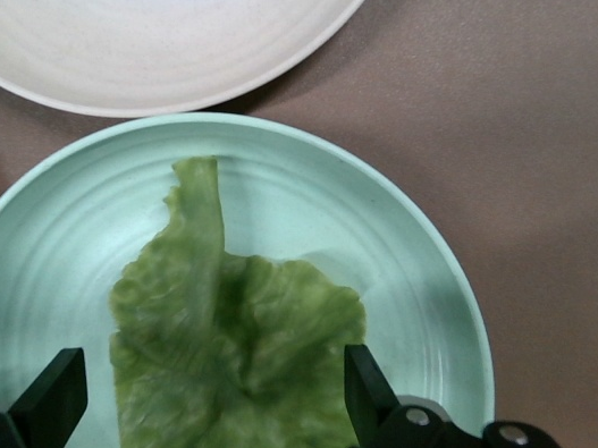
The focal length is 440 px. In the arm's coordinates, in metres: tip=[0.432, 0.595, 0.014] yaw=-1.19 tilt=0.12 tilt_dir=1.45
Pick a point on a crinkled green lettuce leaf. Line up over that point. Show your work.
Crinkled green lettuce leaf: at (232, 344)
Going straight down, the gripper lands at: (216, 352)
Gap right in the image ≈ 0.006 m
Gap up in the image ≈ 0.003 m
Image right, in the arm's axes = (cos(yaw), sin(yaw)) = (cos(-1.19), sin(-1.19)) = (0.372, -0.928)
Image up, in the arm's axes = (-sin(yaw), cos(yaw)) = (0.928, 0.372)
Move = gap right × image right + gap up × image up = 0.006 × (0.372, -0.928) + 0.003 × (0.928, 0.372) = (0.005, -0.004) m
New position = tip + move = (0.432, 0.595) + (0.005, -0.004) = (0.437, 0.591) m
Length of the move = √(0.005² + (-0.004)²) = 0.006 m
Already lined up (within 0.02 m)? 0.006 < 0.02, so yes
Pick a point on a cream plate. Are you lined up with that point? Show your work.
Cream plate: at (140, 9)
Going straight down, the gripper lands at: (216, 352)
Gap right in the image ≈ -0.028 m
Gap up in the image ≈ 0.129 m
Image right, in the arm's axes = (cos(yaw), sin(yaw)) = (cos(-1.19), sin(-1.19)) = (0.372, -0.928)
Image up, in the arm's axes = (-sin(yaw), cos(yaw)) = (0.928, 0.372)
Move = gap right × image right + gap up × image up = -0.028 × (0.372, -0.928) + 0.129 × (0.928, 0.372) = (0.109, 0.074) m
New position = tip + move = (0.432, 0.595) + (0.109, 0.074) = (0.541, 0.669) m
Length of the move = √(0.109² + 0.074²) = 0.132 m
Lined up (within 0.02 m)? 0.132 ≥ 0.02, so no
